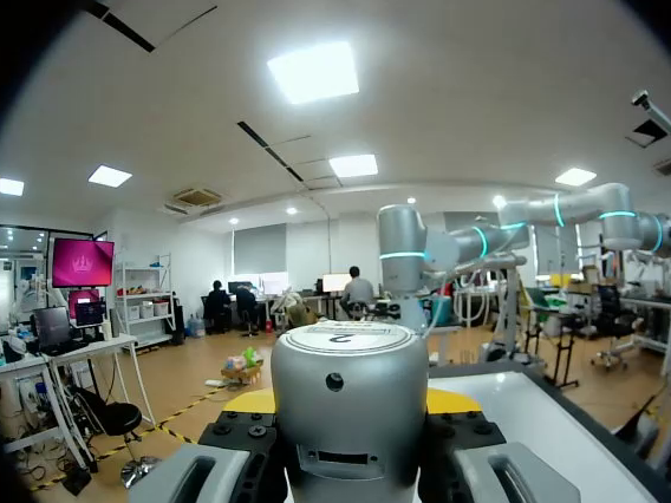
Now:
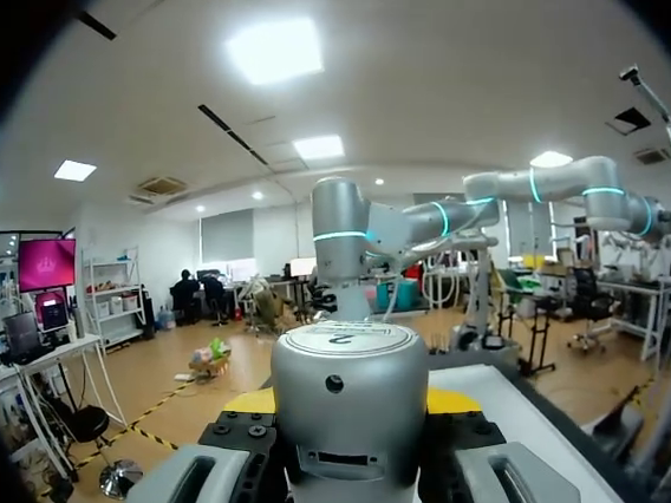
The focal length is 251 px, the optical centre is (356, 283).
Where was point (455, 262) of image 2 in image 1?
[485, 281]
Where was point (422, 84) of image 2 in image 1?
[452, 106]
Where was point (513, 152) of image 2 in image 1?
[539, 171]
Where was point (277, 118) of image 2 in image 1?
[313, 137]
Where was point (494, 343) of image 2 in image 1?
[521, 359]
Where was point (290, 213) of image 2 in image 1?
[322, 228]
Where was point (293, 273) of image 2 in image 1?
[325, 288]
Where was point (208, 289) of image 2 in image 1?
[240, 301]
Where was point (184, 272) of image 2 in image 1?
[216, 282]
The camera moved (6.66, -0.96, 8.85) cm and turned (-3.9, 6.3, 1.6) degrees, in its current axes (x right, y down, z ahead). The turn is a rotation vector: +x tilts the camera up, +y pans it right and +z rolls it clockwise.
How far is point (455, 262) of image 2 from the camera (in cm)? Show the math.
Same point in image 1: (485, 281)
Lens distortion: too large to triangulate
Estimated depth ~ 506.5 cm
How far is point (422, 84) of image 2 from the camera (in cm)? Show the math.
Same point in image 1: (452, 106)
Lens distortion: too large to triangulate
Estimated depth ~ 165.6 cm
